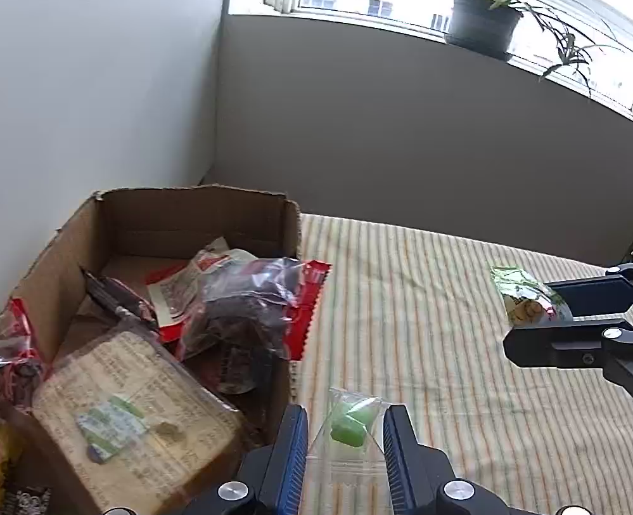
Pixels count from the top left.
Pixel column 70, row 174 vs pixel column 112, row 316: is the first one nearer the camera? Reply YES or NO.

NO

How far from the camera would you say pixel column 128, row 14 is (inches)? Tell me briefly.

Roughly 12.8 inches from the viewpoint.

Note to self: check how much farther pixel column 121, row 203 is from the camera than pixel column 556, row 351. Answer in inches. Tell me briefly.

Around 6.5 inches deeper.

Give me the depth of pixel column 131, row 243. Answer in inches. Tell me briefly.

Depth: 12.0 inches.

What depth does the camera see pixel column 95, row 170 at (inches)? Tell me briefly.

Roughly 13.5 inches from the viewpoint.

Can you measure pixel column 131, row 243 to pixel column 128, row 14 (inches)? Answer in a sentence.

They're about 10.1 inches apart.

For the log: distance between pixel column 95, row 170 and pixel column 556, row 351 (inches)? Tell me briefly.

About 15.8 inches apart.

